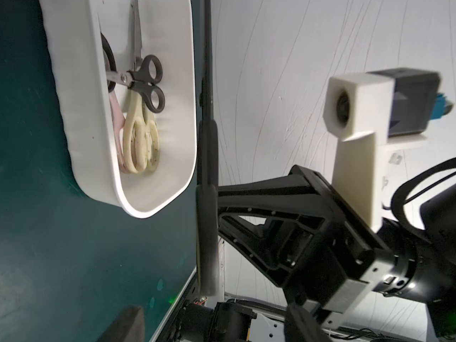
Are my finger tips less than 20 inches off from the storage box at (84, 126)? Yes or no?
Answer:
Yes
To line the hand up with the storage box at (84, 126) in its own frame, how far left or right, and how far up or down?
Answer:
Left: 4.1 inches, up: 1.6 inches
